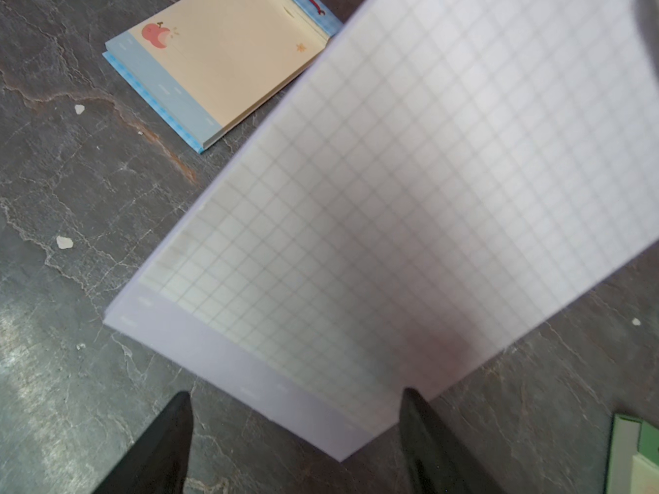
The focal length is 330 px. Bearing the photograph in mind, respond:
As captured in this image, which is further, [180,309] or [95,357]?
[95,357]

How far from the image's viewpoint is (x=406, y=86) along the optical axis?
6.4cm

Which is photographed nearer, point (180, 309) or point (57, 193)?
point (180, 309)

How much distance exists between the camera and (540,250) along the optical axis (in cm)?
8.9

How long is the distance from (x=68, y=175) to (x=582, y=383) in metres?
0.356

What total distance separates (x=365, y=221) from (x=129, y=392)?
156 millimetres

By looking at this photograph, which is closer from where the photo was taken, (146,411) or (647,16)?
(647,16)

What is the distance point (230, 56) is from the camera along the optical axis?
0.216 meters

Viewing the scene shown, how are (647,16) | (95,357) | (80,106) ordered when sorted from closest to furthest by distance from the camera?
1. (647,16)
2. (95,357)
3. (80,106)

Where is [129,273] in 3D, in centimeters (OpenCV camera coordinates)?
(-11.1, 1.4, 17.2)

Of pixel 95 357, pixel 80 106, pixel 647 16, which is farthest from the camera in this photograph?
pixel 80 106

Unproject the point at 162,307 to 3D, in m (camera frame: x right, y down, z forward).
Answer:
(-0.042, 0.014, 0.079)

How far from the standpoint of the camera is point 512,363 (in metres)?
0.242

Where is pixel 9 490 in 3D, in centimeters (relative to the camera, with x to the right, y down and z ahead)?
(-14.2, 10.1, 13.7)

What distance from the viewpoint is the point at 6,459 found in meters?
0.138

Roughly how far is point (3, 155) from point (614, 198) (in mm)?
264

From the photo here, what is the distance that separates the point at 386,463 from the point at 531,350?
12.7cm

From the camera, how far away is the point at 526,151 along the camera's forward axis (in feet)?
0.246

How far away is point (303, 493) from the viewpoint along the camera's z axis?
178 mm

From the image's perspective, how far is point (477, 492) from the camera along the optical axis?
68 mm

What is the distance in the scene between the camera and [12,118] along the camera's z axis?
0.168 metres

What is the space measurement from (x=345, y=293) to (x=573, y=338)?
0.823ft

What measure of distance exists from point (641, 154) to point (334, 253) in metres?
0.070
